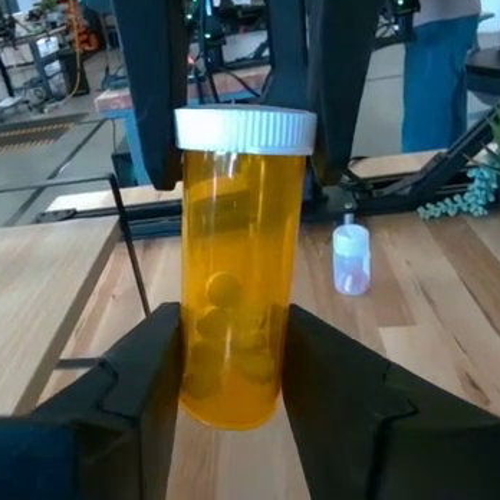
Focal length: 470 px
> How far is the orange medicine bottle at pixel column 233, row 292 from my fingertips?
About 2.4 centimetres
